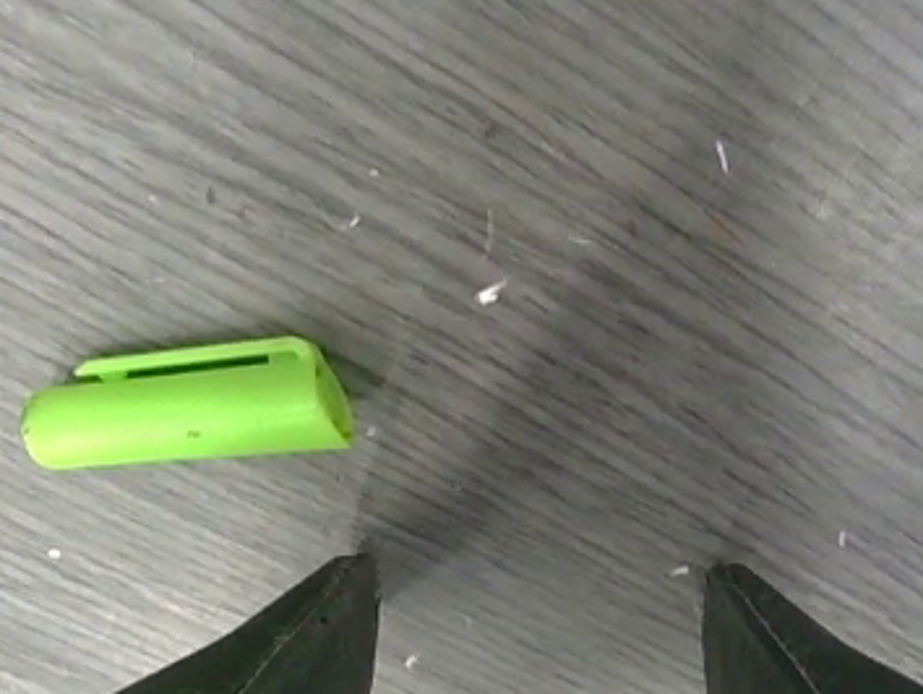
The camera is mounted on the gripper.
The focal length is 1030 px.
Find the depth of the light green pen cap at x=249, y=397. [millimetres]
roughly 127 millimetres
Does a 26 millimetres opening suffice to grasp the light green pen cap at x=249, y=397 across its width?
yep
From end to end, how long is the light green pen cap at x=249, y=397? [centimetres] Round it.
roughly 4 centimetres
